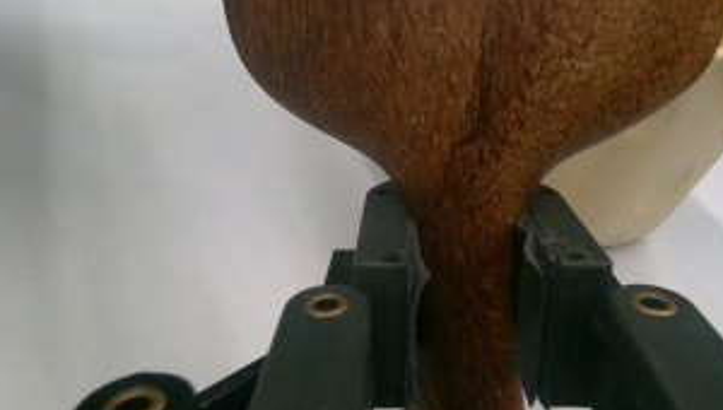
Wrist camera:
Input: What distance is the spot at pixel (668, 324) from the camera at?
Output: 62 millimetres
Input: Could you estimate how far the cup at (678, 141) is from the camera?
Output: 179 millimetres
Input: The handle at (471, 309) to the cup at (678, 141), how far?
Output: 141 millimetres
